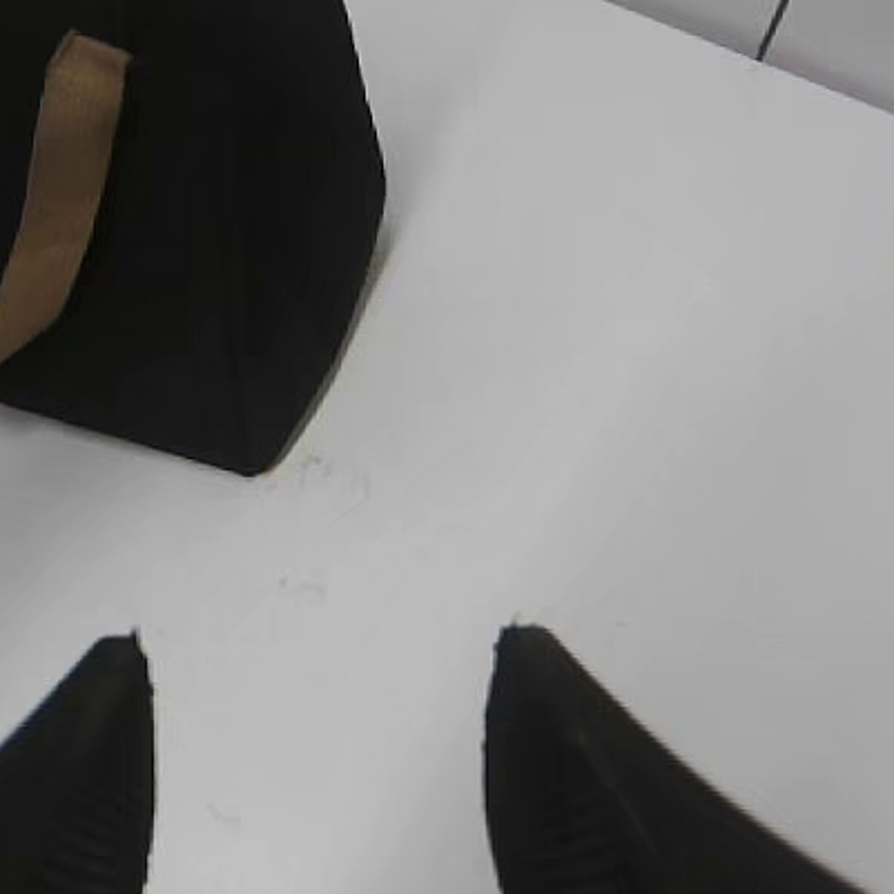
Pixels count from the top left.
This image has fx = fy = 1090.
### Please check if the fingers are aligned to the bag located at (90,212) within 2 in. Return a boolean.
False

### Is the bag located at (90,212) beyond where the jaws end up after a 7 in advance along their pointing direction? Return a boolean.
True

